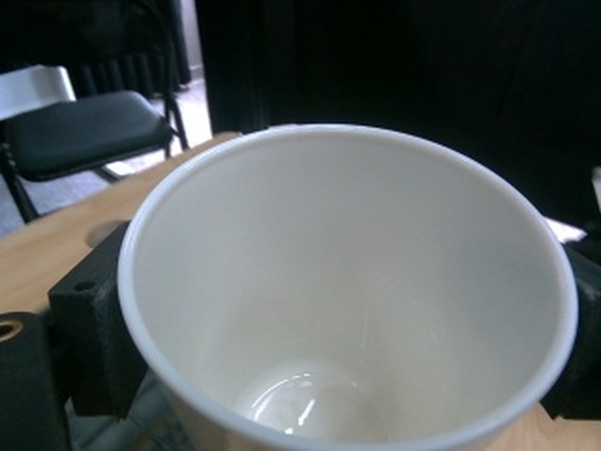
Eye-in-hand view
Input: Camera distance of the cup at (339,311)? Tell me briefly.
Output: It's roughly 13.1cm from the lens.
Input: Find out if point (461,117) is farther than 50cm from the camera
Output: Yes.
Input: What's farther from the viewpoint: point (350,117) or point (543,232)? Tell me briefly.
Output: Farther: point (350,117)
